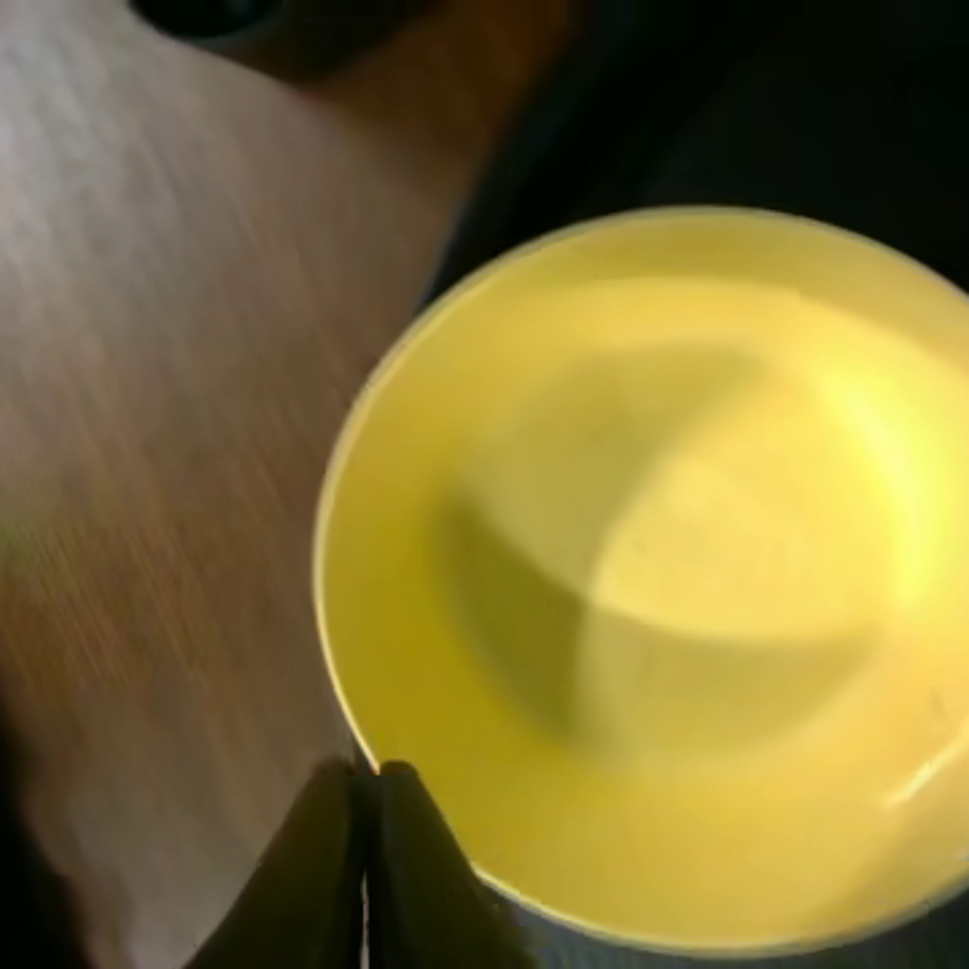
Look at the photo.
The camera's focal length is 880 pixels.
Locate the yellow bowl with one point. It may not be in the frame, in which case answer 'None'. (722,563)
